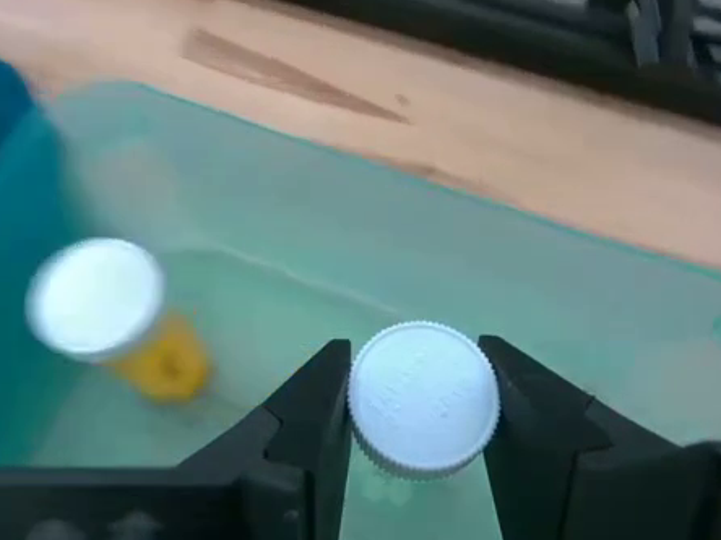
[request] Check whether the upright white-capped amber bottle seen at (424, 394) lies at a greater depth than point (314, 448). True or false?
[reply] true
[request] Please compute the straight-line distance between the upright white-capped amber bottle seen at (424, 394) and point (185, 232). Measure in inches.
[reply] Roughly 5.2 in.
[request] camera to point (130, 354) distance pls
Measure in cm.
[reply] 11.7 cm from the camera.
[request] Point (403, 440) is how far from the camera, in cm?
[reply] Depth: 8.6 cm.
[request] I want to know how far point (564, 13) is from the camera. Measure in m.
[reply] The depth is 0.237 m.
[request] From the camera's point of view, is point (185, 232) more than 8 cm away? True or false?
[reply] true
